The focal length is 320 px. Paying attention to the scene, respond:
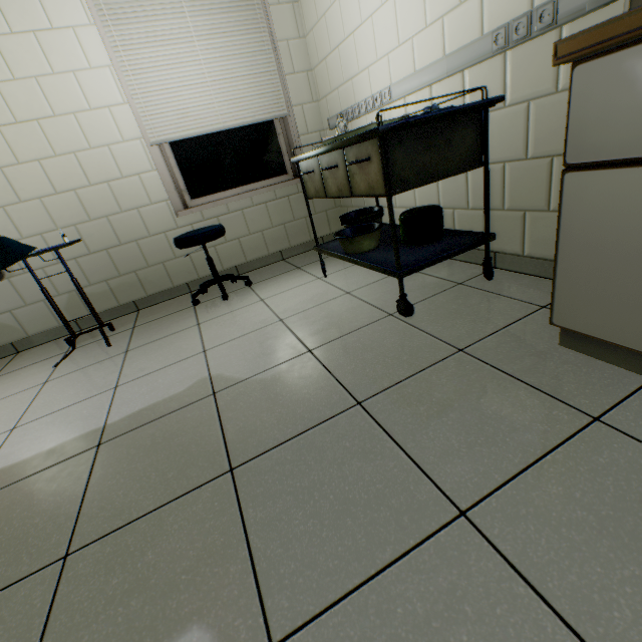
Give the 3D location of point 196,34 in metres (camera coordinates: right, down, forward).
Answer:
(-1.00, -2.30, 2.58)

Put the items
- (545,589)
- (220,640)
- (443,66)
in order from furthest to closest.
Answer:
(443,66), (220,640), (545,589)

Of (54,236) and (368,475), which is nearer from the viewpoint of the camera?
(368,475)

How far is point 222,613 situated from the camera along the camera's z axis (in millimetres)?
717

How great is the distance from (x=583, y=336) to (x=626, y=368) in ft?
0.49

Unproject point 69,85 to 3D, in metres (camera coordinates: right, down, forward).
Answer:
(-1.89, -1.77, 2.41)

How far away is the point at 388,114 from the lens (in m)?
2.34

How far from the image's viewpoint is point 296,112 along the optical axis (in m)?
3.09

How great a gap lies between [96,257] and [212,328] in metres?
1.48

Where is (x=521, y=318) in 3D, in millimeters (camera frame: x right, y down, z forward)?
(904, -11, 1450)

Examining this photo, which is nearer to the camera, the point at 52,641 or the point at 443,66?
the point at 52,641

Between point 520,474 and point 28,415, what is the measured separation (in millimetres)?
2297

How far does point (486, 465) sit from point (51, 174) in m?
3.42

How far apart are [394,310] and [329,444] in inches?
37.9

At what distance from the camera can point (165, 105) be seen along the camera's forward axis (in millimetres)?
2643

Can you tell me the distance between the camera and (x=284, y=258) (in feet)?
11.4

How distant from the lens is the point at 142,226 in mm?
2881

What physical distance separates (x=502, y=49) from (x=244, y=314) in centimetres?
202

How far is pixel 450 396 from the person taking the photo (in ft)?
3.71

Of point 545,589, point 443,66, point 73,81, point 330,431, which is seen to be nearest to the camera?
point 545,589

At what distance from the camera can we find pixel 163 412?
1.46 m

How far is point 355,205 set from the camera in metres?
3.25
